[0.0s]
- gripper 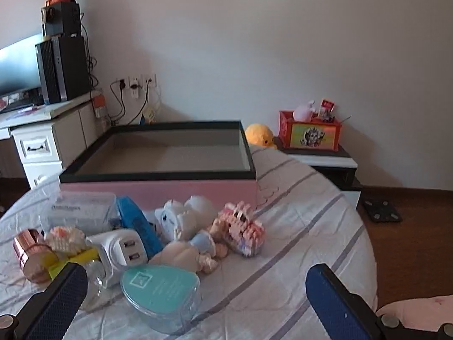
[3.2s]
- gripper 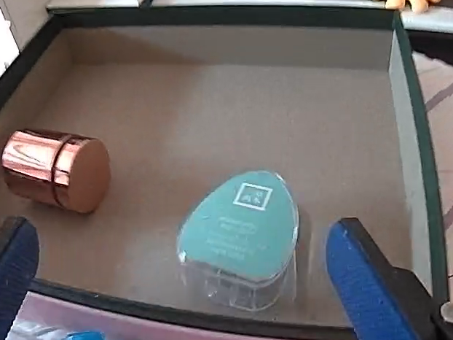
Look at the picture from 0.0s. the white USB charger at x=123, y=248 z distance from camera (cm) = 22.9
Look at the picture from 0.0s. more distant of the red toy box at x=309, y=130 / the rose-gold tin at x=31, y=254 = red toy box
